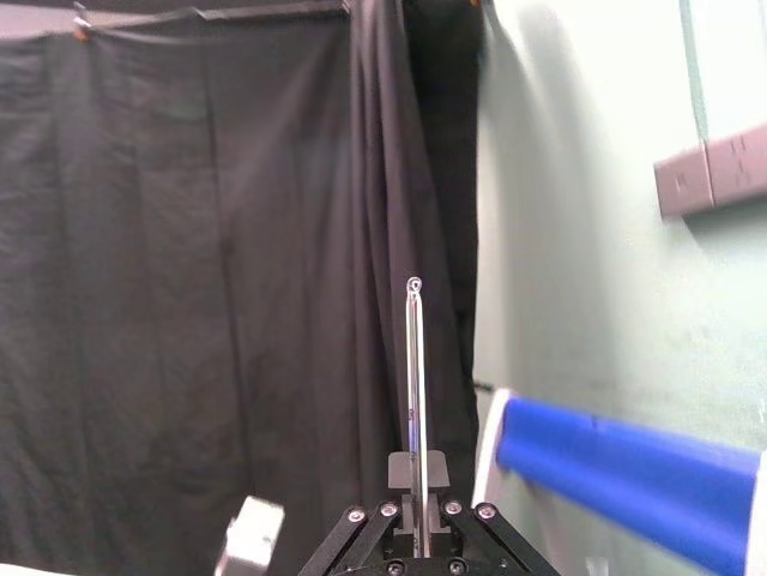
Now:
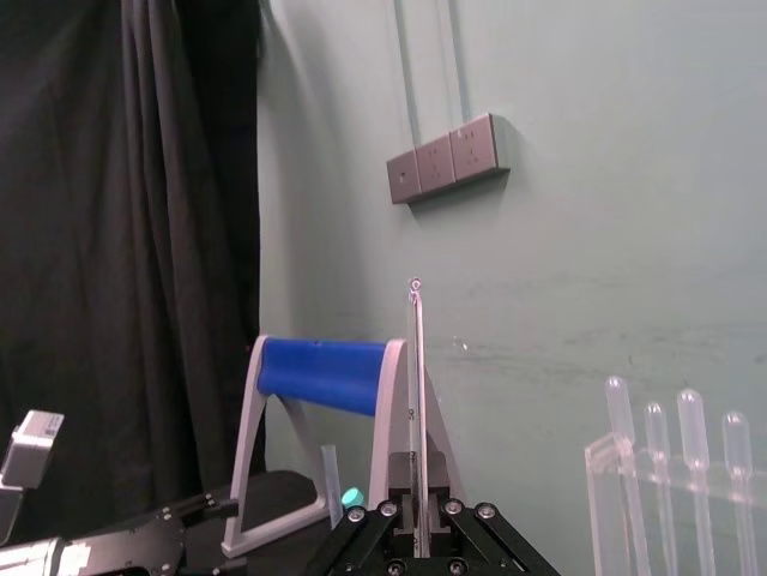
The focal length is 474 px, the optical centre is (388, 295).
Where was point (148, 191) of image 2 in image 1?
[369, 215]
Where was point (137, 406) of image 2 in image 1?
[349, 434]
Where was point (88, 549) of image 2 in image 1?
out of view
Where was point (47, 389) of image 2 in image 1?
[273, 406]
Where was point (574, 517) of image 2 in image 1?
out of view
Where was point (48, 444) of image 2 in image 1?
[264, 558]
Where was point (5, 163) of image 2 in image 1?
[252, 196]
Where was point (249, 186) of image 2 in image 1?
[468, 206]
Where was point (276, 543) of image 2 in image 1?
out of view
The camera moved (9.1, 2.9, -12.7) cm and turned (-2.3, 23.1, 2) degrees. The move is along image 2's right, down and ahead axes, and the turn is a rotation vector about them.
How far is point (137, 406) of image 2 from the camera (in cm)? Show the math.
In image 1: (349, 434)
Lens distortion: small
Corrected for the turn = (349, 434) rotated by (2.3, -23.1, -2) degrees = (145, 434)
Shift in y = 434 - 406 = 28 px
Pixels from centre = 434 - 295 = 139 px
Depth = (focal length × move down - pixels from centre × move ahead) / shift = (474 × 2.9 - 139 × (-12.7)) / 28 = (1374.6 - (-1765.3)) / 28 = 3139.9 / 28 = 112.1 cm
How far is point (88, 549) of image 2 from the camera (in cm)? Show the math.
In image 1: out of view, so can't triangulate
Depth ≈ 40.9 cm
